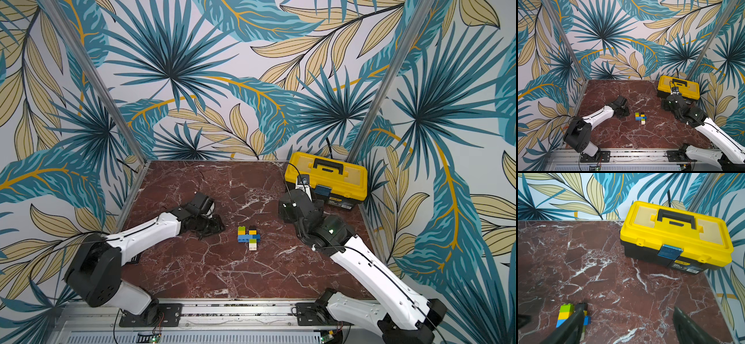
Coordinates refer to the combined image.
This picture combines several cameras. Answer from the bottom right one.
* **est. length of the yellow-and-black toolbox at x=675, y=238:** 34.5 cm
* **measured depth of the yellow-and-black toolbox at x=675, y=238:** 29.6 cm
